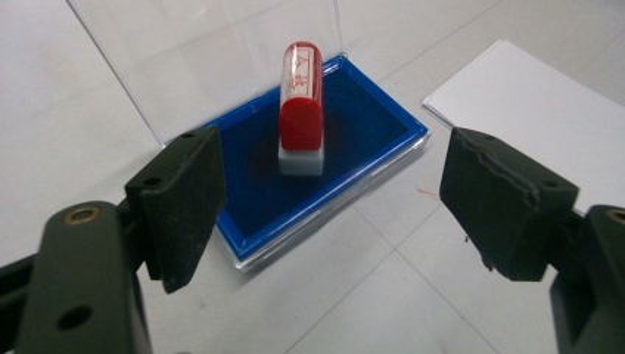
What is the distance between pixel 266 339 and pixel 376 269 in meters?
0.06

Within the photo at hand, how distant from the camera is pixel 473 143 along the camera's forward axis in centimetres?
9.3

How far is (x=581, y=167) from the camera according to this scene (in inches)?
7.75

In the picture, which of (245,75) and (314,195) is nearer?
(314,195)

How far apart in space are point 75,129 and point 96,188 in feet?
0.17

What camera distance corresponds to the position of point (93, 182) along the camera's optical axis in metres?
0.19

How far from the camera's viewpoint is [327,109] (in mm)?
202

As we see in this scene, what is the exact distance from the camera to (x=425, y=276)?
0.17 metres

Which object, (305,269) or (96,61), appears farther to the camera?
(96,61)

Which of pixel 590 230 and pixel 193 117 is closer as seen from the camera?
pixel 590 230

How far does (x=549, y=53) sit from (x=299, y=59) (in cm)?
22.7

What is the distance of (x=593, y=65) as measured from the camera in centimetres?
24.8

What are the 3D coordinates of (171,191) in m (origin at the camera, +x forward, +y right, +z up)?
(0.075, -0.033, -0.003)

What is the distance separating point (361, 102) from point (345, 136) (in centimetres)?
2.9

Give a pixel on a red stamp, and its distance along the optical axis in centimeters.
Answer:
[301,111], 14.0 centimeters

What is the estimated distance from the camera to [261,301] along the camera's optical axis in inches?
6.18

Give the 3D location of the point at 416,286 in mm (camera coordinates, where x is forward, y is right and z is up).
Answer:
(163, 53, -56)

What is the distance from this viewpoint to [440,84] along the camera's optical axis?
23.4cm
